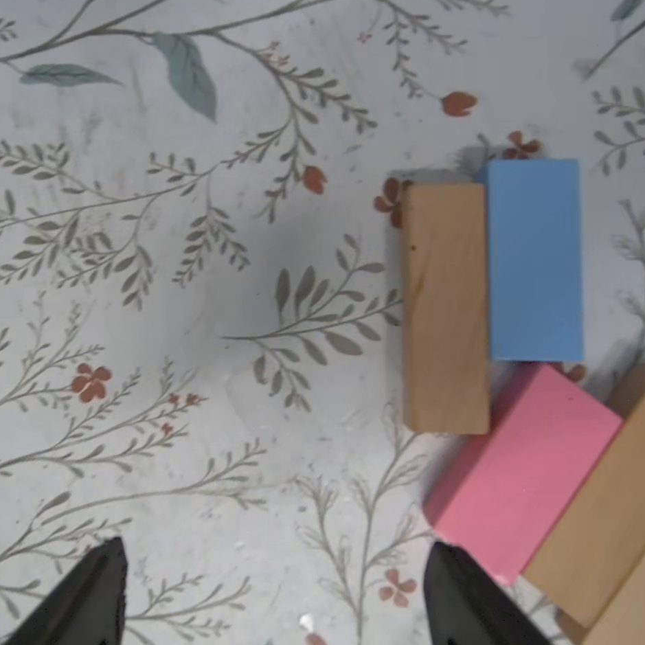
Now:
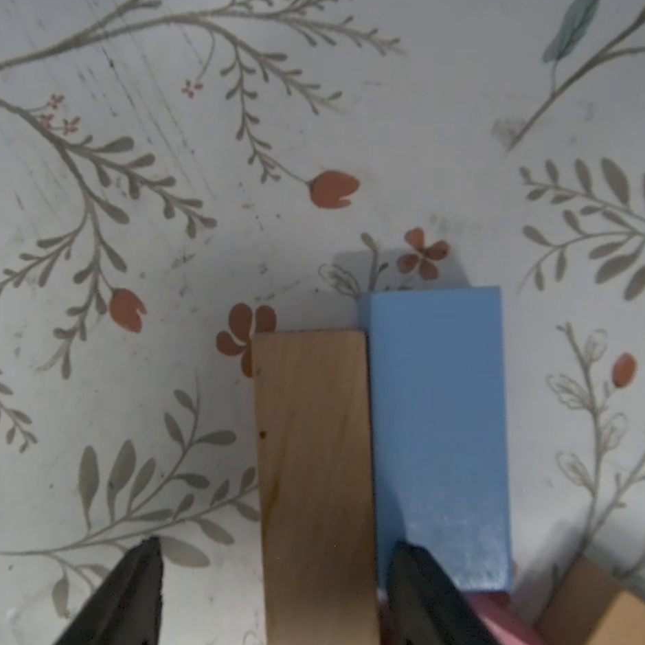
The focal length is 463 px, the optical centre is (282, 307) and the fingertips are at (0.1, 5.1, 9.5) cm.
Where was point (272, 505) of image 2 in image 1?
[417, 294]
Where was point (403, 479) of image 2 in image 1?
[508, 284]
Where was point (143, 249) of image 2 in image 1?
[327, 140]
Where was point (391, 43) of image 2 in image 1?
[502, 8]
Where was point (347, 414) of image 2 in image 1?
[471, 237]
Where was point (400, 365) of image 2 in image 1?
[508, 207]
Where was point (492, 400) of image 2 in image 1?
[572, 233]
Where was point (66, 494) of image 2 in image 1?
[267, 300]
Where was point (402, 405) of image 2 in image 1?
[508, 234]
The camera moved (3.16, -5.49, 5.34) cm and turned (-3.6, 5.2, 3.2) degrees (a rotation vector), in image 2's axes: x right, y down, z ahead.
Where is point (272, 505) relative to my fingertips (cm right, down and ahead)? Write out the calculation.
Match in image 1: (417, 294)
Lens distortion: small
Without the rotation = (417, 294) rotated by (3.6, -5.2, -3.2) degrees = (371, 259)
Disparity in y = 259 - 505 = -246 px
Pixels from centre = 259 - 307 = -48 px
Depth = (focal length * move down - pixels from centre * move ahead) / disparity = (463 * (-5.49) - (-48) * 5.34) / (-246) = (-2541.87 - (-256.32)) / (-246) = -2285.55 / (-246) = 9.3 cm
Right of the camera: about -0.2 cm
Down from the camera: about 3.7 cm
From the fingertips = (right, down, depth) - fingertips = (-0.2, 3.7, 9.3) - (0.1, 5.1, 9.5) = (-0.3, -1.4, -0.2) cm
Is that point where the fingertips would close? maybe
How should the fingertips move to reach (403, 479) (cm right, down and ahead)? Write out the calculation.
Match in image 1: (508, 284)
Lens distortion: small
Without the rotation = (508, 284) rotated by (3.6, -5.2, -3.2) degrees = (457, 245)
Disparity in y = 245 - 479 = -234 px
Pixels from centre = 245 - 307 = -62 px
Depth = (focal length * move down - pixels from centre * move ahead) / disparity = (463 * (-5.49) - (-62) * 5.34) / (-234) = (-2541.87 - (-331.08)) / (-234) = -2210.79 / (-234) = 9.4 cm
Right of the camera: about 2.5 cm
Down from the camera: about 3.3 cm
From the fingertips = (right, down, depth) - fingertips = (2.5, 3.3, 9.4) - (0.1, 5.1, 9.5) = (2.4, -1.8, -0.1) cm
Is that point where the fingertips would close? maybe
